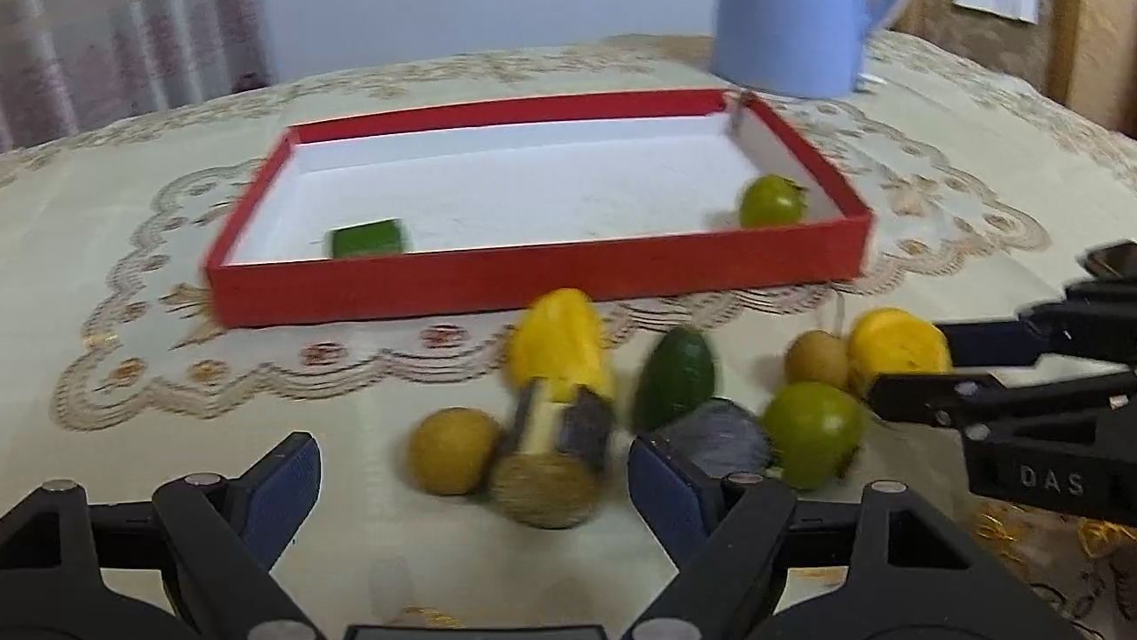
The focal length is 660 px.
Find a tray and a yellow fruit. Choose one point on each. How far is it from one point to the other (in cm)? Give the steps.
Tray: at (610, 195), depth ≈ 37.4 cm
Yellow fruit: at (449, 449), depth ≈ 20.0 cm
Gap across the image ≈ 13.5 cm
Depth gap = 37.4 - 20.0 = 17.4 cm
Distance = √(gap across the image² + depth gap²) = √(13.5² + 17.4²) = 22.0 cm
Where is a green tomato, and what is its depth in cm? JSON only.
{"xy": [771, 200], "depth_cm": 30.0}
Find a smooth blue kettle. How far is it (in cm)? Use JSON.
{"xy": [795, 17], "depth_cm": 50.3}
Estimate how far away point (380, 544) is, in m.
0.192
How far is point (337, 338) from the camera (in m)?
0.285
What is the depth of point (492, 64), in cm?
64.9
